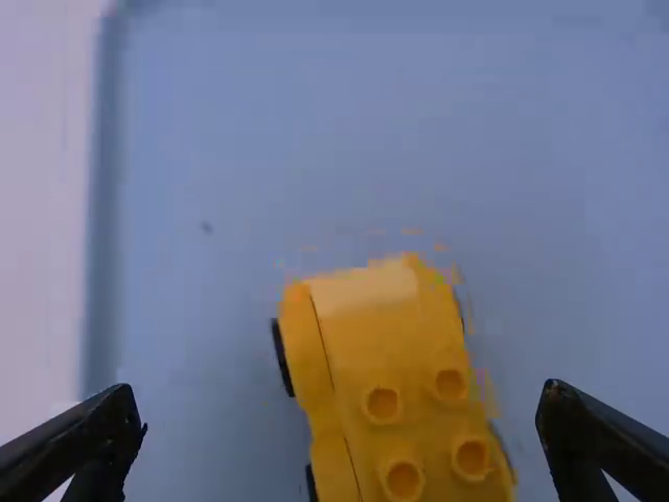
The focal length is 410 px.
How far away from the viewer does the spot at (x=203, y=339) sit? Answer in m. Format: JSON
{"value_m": 0.164}
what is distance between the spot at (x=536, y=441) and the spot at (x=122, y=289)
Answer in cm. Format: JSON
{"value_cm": 17.8}
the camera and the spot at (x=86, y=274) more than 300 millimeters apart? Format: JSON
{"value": false}
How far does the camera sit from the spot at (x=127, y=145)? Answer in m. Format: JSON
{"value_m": 0.183}
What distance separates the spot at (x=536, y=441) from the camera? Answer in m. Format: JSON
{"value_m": 0.162}
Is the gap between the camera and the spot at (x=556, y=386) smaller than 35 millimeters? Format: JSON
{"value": false}
